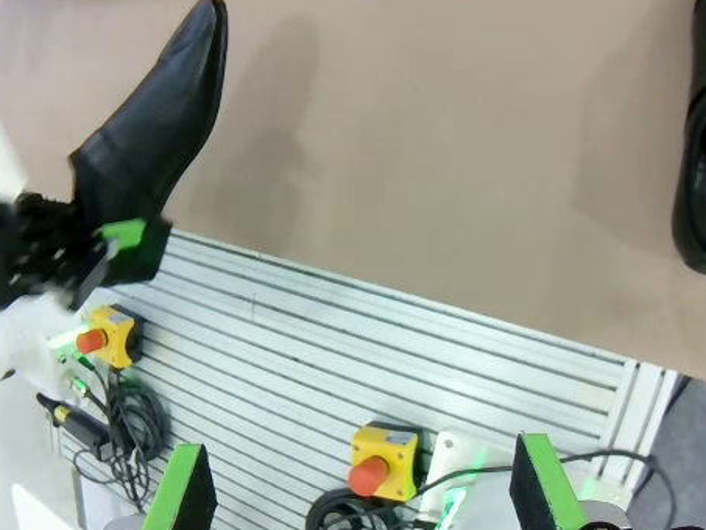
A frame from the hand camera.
Is the surface at column 19, row 2 farther from the camera than the surface at column 281, row 209, or is it the other way around?
A. the surface at column 281, row 209
B. the surface at column 19, row 2
Answer:
B
Would you say the surface at column 75, row 435 is behind the surface at column 35, row 184, depth-wise, from the camera's view?
A. No
B. Yes
Answer:
B
Tell me which of the surface at column 504, row 348 and the surface at column 67, row 195 sits nearer to the lens.
A. the surface at column 67, row 195
B. the surface at column 504, row 348
Answer:
B
how about the surface at column 577, row 317, is it farther than 32 cm from the camera
A. No
B. Yes
Answer:
B
